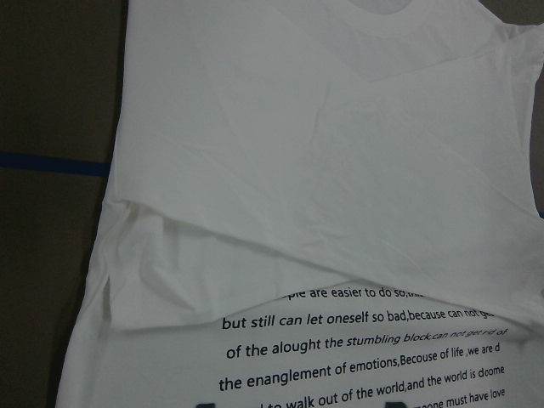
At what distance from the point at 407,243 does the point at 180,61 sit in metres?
0.262

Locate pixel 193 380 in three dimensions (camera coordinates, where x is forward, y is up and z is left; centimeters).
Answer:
(28.2, -12.4, 5.6)

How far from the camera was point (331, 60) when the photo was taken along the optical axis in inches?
14.81

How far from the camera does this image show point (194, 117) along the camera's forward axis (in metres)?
0.310

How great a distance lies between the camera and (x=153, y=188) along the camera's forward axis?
0.939ft

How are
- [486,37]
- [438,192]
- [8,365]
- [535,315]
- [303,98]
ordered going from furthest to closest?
[486,37]
[535,315]
[438,192]
[303,98]
[8,365]

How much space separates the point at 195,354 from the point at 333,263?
0.445 ft

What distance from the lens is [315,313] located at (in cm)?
32.9

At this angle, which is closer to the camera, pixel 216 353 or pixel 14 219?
pixel 14 219

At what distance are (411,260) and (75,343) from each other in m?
0.293

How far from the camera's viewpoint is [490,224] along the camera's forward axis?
0.433 meters

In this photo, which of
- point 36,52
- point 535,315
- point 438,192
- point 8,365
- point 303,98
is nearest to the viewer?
point 8,365

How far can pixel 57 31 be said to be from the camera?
0.908 ft

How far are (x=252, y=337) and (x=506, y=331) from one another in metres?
0.291

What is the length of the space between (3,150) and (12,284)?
85 millimetres

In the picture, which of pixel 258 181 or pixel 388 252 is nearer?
pixel 258 181

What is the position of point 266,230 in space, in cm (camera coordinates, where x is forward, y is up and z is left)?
(32.2, -2.0, 0.5)

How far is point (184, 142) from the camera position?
0.303m

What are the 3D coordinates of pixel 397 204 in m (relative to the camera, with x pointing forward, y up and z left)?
(0.384, 0.002, -0.121)

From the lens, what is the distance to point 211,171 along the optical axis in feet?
1.011

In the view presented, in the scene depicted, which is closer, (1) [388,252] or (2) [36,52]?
(2) [36,52]

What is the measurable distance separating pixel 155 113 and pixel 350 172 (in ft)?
0.585

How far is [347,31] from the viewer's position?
0.390 meters
